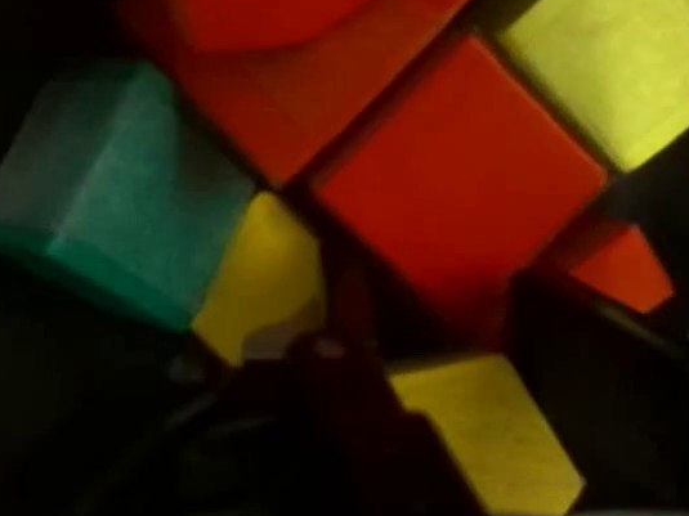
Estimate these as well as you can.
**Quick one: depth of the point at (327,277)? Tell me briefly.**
Around 15.9 cm.

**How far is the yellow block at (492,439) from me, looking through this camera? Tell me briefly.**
About 16.2 cm from the camera.

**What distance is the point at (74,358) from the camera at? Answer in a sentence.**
It's roughly 16.2 cm from the lens.

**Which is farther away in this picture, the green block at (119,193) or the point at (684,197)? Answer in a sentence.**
I think the point at (684,197).

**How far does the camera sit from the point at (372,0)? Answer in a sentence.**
I'd estimate 14.8 cm.

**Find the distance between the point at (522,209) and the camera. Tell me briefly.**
Roughly 16.0 cm from the viewpoint.

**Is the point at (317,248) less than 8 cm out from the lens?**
No.

